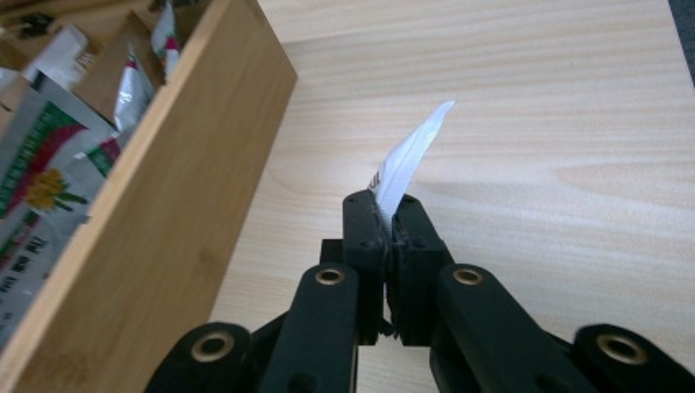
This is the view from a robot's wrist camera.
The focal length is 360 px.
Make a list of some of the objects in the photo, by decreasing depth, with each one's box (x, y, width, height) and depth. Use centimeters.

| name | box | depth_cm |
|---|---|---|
| tea bag packet | [151, 2, 29, 77] | 21.1 |
| tea bag packet | [113, 46, 41, 88] | 18.2 |
| tea bag packet | [0, 72, 113, 275] | 17.2 |
| wooden box | [0, 0, 297, 393] | 14.7 |

